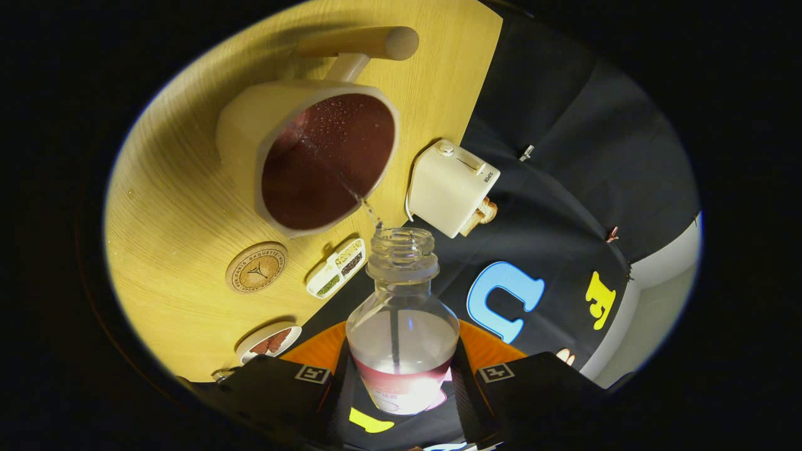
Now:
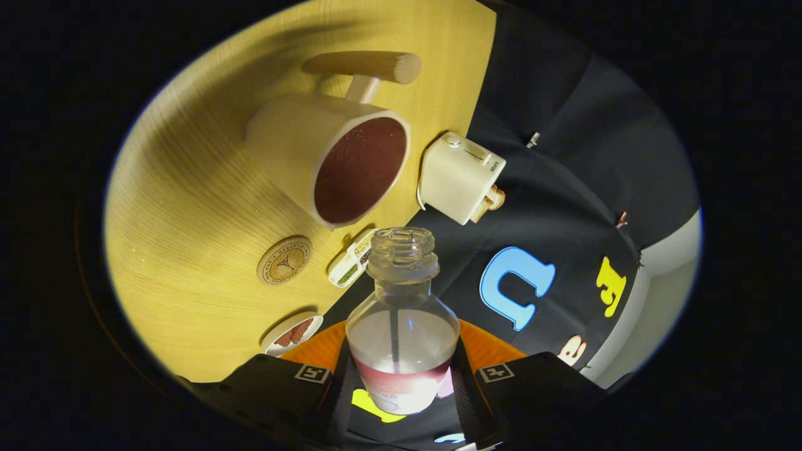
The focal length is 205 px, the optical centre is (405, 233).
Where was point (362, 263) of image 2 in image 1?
[344, 274]
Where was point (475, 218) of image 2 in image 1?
[465, 231]
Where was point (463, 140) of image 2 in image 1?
[457, 148]
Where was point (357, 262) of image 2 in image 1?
[338, 272]
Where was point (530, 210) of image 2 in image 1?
[520, 224]
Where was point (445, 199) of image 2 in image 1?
[434, 210]
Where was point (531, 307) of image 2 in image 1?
[519, 321]
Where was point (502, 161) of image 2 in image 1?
[497, 172]
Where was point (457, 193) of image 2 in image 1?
[448, 204]
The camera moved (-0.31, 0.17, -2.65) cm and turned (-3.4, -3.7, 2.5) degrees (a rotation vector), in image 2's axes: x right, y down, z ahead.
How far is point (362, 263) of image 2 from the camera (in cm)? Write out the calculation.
Match in image 1: (344, 274)
Lens distortion: too large to triangulate
Depth by eye ≈ 43.0 cm
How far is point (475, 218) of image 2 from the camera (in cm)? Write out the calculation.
Match in image 1: (465, 231)
Lens distortion: small
With the camera's turn undone = (465, 231) rotated by (3.4, 3.7, -2.5) degrees = (479, 216)
Disparity in x = 479 − 475 = 4 px, too small to triangulate
Depth by eye ≈ 49.4 cm
